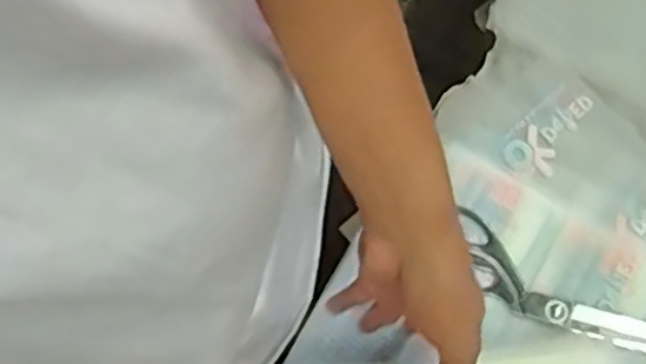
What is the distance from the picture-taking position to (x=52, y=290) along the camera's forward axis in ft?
0.861

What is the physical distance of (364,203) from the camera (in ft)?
1.361

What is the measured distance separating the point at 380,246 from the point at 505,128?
9.43 inches

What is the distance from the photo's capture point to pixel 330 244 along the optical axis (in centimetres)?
60.3

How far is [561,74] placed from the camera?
61.6 centimetres

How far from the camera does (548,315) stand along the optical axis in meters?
0.561

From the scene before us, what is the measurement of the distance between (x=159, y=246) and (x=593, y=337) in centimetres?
38.0

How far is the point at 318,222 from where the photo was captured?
1.956 ft

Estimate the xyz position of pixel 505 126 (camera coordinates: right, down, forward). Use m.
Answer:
(0.155, -0.047, 0.611)

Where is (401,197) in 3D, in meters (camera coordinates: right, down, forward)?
(0.043, 0.008, 0.396)

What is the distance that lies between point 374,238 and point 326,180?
184mm

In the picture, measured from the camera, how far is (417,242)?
399 millimetres

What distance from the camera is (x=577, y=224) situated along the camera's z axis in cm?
58.5

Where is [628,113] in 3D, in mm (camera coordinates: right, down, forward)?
(261, -57, 602)

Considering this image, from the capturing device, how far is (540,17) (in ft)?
2.071
